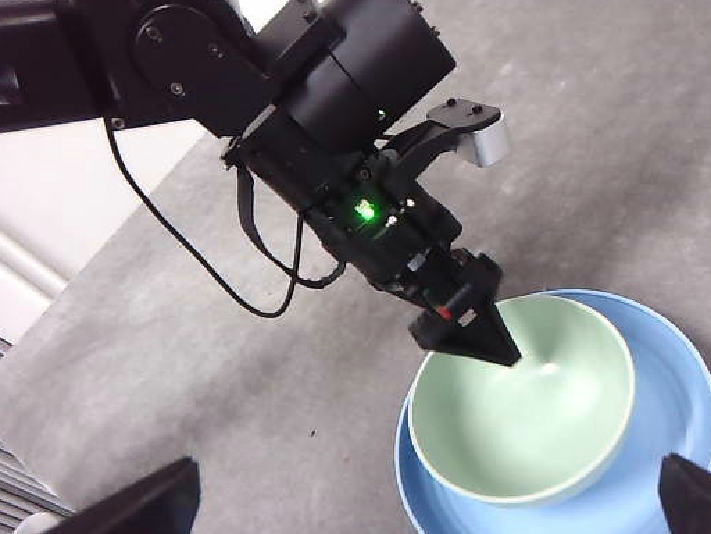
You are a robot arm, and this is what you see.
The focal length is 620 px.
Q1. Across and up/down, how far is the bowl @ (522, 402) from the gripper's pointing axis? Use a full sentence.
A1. The alignment correction needed for the bowl @ (522, 402) in gripper coordinates is 0.062 metres right and 0.128 metres down.

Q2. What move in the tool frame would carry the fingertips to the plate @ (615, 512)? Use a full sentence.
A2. The hand-frame displacement from the fingertips to the plate @ (615, 512) is 0.105 metres right, 0.156 metres down and 0.189 metres forward.

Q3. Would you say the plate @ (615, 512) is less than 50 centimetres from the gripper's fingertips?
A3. yep

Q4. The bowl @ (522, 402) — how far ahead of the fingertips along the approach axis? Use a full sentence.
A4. Depth-wise, along the approach, the bowl @ (522, 402) lies in front of the fingers by 0.267 metres.

